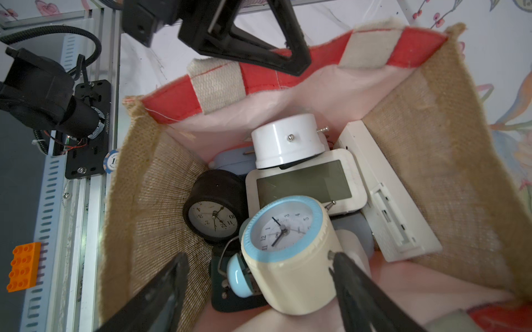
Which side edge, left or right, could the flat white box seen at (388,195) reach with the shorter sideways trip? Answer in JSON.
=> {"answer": "right"}
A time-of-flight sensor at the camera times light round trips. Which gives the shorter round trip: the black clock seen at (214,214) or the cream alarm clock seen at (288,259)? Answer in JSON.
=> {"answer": "the cream alarm clock"}
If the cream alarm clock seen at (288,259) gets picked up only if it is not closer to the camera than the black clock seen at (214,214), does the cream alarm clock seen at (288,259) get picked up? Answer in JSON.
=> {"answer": "no"}
